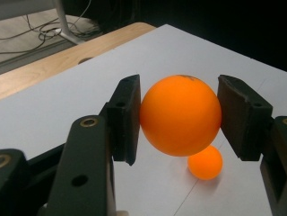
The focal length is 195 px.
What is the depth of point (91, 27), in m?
2.006
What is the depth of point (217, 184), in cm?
22.9
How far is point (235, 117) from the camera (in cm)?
9.2
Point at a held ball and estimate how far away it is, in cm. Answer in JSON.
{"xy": [180, 115], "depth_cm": 8.6}
